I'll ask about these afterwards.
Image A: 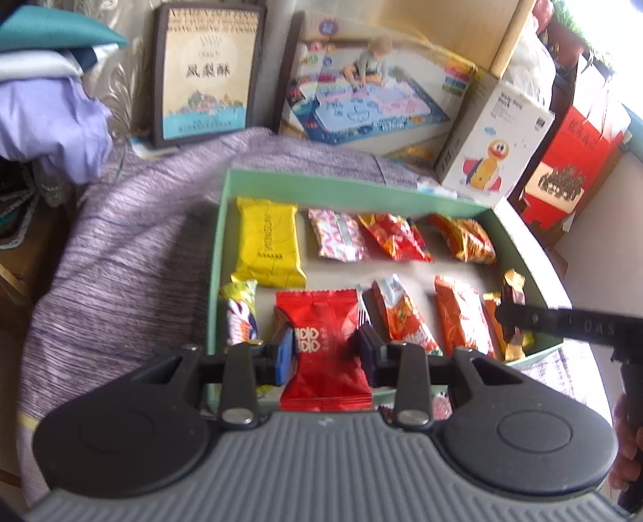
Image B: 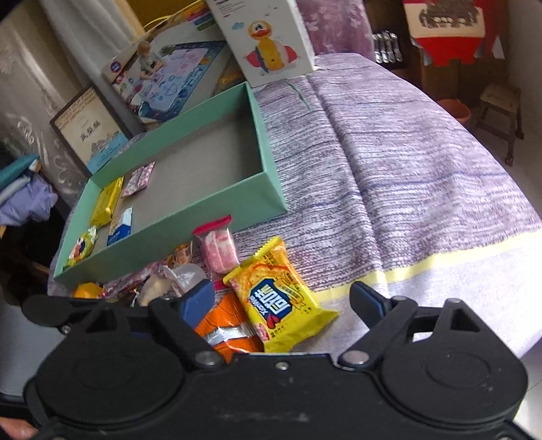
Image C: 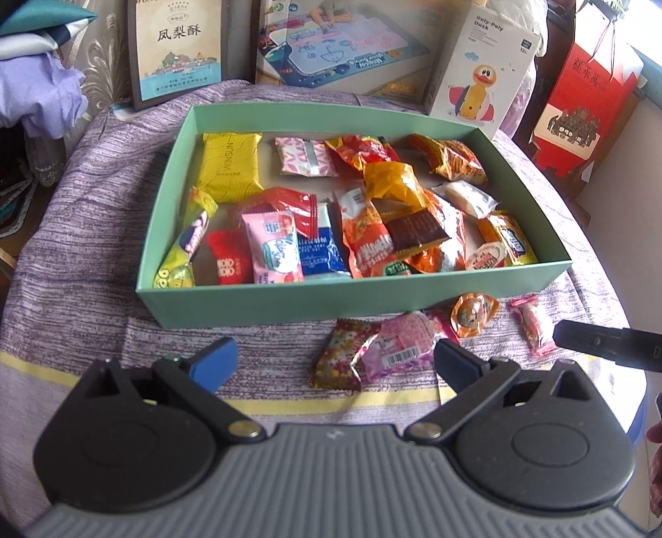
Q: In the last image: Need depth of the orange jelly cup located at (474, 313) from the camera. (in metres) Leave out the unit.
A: 0.238
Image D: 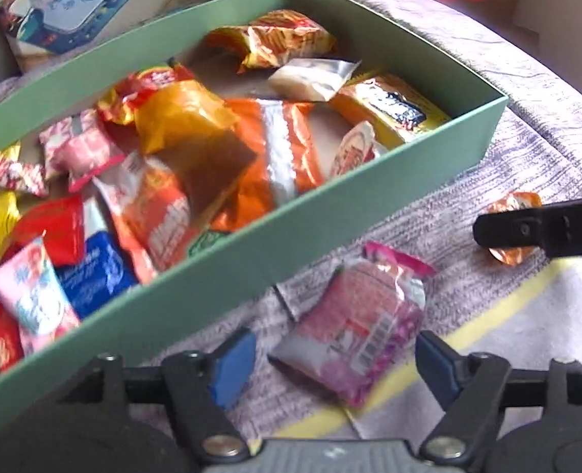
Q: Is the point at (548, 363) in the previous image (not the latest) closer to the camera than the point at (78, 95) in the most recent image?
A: Yes.
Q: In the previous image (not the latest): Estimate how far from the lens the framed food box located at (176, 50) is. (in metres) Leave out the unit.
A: 0.345
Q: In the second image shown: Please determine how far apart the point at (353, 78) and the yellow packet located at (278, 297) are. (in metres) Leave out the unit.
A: 0.392
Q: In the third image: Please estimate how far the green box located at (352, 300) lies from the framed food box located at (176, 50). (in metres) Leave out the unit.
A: 0.462
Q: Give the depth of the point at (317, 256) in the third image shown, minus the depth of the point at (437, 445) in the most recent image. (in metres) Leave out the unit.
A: 0.185
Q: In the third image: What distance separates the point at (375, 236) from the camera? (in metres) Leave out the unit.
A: 0.265
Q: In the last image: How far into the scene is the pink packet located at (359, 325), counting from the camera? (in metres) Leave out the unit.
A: 0.171
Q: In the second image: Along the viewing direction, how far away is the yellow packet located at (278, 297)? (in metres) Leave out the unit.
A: 0.179
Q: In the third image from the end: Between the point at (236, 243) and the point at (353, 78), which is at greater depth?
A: point at (353, 78)
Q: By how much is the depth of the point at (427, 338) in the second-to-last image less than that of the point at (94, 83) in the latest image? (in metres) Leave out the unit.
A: 0.050
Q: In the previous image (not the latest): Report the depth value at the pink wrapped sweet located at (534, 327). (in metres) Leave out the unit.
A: 0.250
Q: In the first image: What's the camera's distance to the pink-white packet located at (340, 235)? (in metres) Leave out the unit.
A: 0.336
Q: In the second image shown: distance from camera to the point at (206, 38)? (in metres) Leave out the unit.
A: 0.412
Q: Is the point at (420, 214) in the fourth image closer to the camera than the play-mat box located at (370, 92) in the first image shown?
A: Yes.
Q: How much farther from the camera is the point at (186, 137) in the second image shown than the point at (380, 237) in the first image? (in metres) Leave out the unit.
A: 0.066
